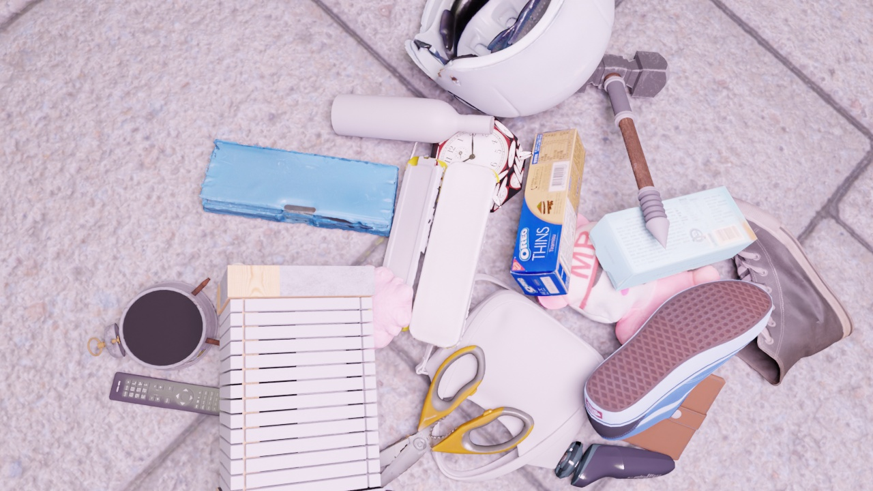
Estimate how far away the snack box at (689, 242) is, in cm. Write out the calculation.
Edge pixels: (597, 257), (743, 215)
Actual span ≈ 17.3 cm
Span in the image = √((743 - 597)² + (257 - 215)²) = 152 px
Focal length ≈ 630 px
Distance = focal length · actual span / span in the image = 630 · 17.3 / 152 = 71.7 cm
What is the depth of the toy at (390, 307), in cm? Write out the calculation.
Edge pixels: (386, 267), (380, 348)
Actual span ≈ 9.1 cm
Span in the image = √((386 - 380)² + (348 - 267)²) = 81 px
Distance = focal length · actual span / span in the image = 630 · 9.1 / 81 = 70.8 cm
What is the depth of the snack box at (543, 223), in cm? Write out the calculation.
Edge pixels: (558, 130), (537, 296)
Actual span ≈ 19.8 cm
Span in the image = √((558 - 537)² + (296 - 130)²) = 167 px
Distance = focal length · actual span / span in the image = 630 · 19.8 / 167 = 74.7 cm
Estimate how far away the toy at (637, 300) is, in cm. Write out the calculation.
Edge pixels: (578, 215), (716, 280)
Actual span ≈ 18.5 cm
Span in the image = √((716 - 578)² + (280 - 215)²) = 153 px
Distance = focal length · actual span / span in the image = 630 · 18.5 / 153 = 76.2 cm
